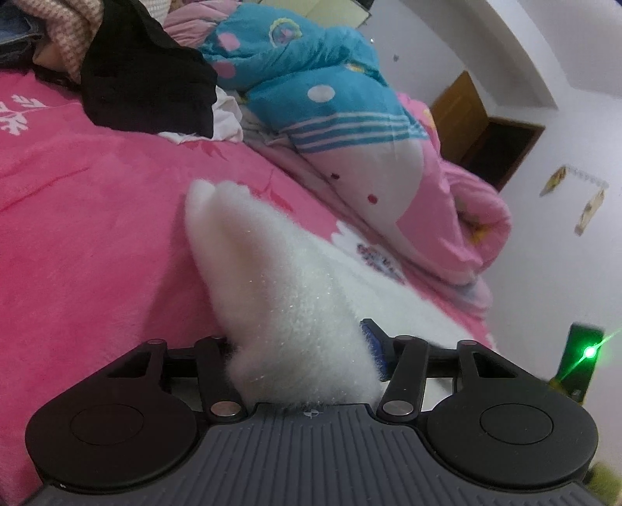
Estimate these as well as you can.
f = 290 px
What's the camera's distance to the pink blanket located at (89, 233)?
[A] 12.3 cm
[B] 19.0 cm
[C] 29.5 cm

[A]

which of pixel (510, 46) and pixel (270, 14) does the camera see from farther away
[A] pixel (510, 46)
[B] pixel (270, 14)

[A]

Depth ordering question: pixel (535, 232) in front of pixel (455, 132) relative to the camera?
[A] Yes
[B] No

[A]

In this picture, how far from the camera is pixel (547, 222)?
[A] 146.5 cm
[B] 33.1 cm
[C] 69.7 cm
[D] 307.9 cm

[A]

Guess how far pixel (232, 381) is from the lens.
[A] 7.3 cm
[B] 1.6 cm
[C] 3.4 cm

[A]

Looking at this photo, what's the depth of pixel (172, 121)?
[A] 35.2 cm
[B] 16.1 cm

[A]

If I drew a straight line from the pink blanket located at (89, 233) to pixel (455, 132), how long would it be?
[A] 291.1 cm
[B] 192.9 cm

[A]

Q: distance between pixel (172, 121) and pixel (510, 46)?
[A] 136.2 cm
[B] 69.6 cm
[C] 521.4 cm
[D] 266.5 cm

[D]

